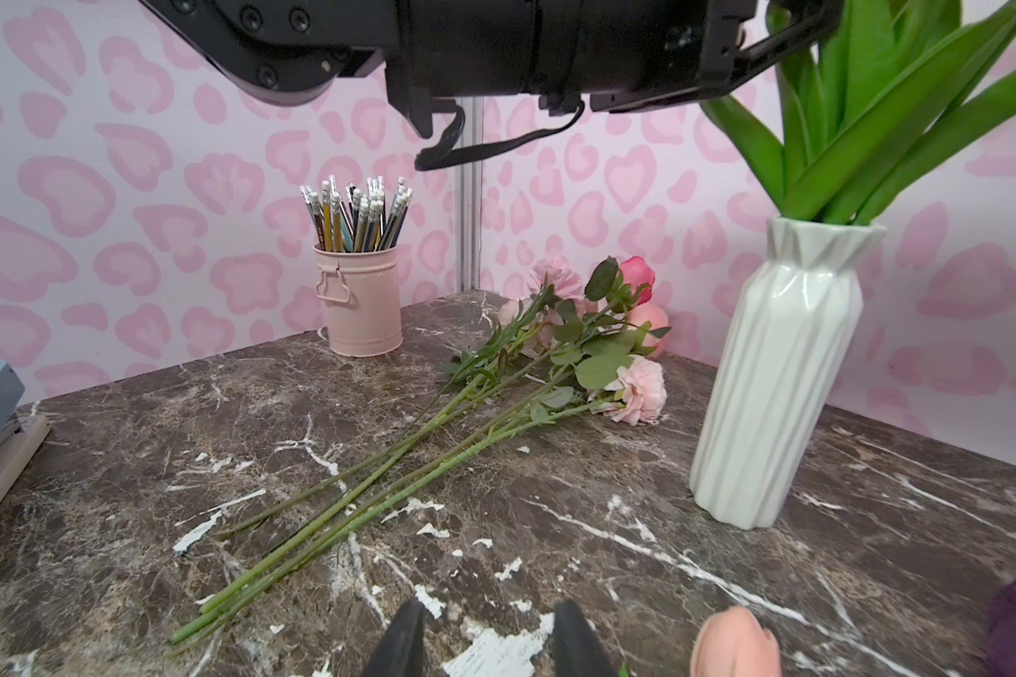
> What is the longest measurement of the white ribbed vase located at 784,368? Measure in mm.
179
> Who's closer to the camera, the white ribbed vase located at 784,368 or the magenta bud located at 639,275?
white ribbed vase
> Any idea how far the magenta bud located at 639,275 is from the white ribbed vase located at 784,368? Measure in mm.
268
